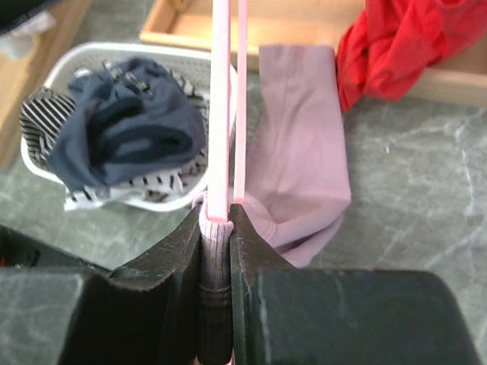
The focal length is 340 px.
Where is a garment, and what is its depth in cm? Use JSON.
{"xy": [427, 11], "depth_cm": 35.8}
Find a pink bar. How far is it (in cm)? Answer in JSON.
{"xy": [219, 91], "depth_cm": 12.3}
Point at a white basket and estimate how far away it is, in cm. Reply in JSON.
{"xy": [193, 63], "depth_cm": 51.8}
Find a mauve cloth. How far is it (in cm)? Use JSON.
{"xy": [297, 188], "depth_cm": 48.1}
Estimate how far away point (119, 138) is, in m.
0.431
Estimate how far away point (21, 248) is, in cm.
58.8
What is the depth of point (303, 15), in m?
0.563
